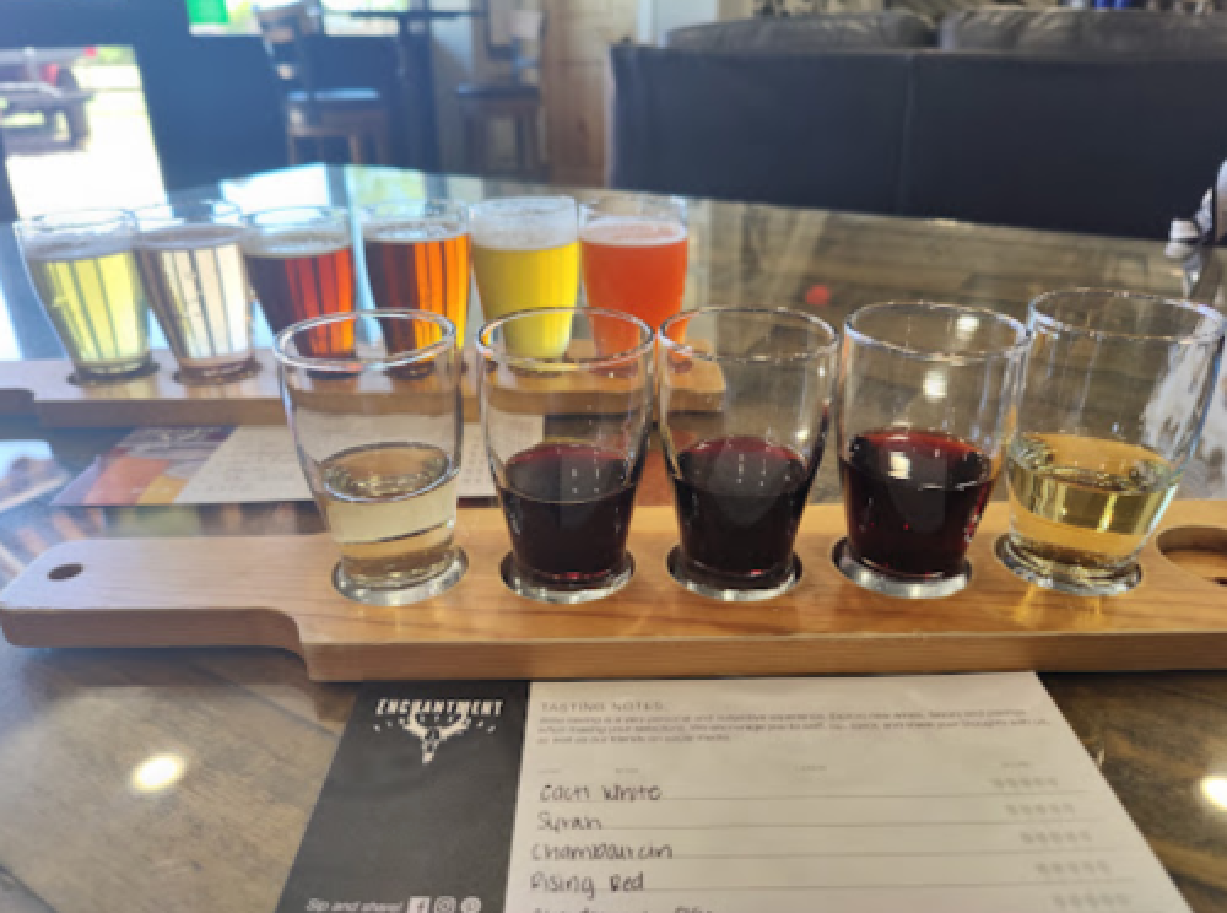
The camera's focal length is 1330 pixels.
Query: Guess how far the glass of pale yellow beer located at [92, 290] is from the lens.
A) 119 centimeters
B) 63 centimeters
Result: B)
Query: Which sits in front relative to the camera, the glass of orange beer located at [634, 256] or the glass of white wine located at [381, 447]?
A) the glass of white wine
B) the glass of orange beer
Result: A)
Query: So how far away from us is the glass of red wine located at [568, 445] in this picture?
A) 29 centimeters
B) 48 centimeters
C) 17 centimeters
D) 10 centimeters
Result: B)
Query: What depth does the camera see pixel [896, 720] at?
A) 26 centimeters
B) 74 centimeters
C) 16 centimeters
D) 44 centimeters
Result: D)
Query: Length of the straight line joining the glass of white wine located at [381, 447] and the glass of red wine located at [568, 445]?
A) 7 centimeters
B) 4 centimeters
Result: A)
